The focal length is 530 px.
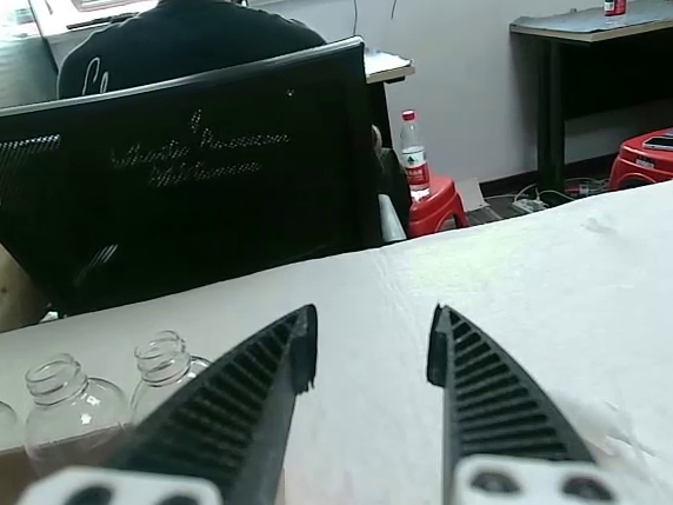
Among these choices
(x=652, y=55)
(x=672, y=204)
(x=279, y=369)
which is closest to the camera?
(x=279, y=369)

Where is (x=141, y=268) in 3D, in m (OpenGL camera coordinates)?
(-0.231, -0.019, -0.637)

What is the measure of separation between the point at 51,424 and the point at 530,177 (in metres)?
2.221

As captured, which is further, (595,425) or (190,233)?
(190,233)

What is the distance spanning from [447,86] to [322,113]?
1.578 meters

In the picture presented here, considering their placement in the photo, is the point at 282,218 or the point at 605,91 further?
the point at 605,91

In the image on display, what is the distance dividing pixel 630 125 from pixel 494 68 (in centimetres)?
57.3

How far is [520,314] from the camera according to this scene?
1.322ft

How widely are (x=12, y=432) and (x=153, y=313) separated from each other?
0.283 meters

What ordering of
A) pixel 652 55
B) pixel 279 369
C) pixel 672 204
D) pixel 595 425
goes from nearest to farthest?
1. pixel 279 369
2. pixel 595 425
3. pixel 672 204
4. pixel 652 55

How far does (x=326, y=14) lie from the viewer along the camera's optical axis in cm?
181.6

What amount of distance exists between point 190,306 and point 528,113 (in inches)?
75.07

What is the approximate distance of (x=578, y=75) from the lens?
190.5cm

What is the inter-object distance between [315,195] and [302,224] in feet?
0.128

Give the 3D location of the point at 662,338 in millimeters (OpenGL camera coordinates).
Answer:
(214, -56, -351)

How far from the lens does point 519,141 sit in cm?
213.4

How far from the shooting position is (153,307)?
524 millimetres

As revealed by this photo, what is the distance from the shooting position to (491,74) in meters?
2.007

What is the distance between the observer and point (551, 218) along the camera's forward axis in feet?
1.746

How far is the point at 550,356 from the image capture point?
0.359m

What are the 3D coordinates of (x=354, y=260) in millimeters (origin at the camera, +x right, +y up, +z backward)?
(18, -8, -524)

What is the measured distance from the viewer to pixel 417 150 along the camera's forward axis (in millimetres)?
1616

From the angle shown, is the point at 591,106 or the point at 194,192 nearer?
the point at 194,192
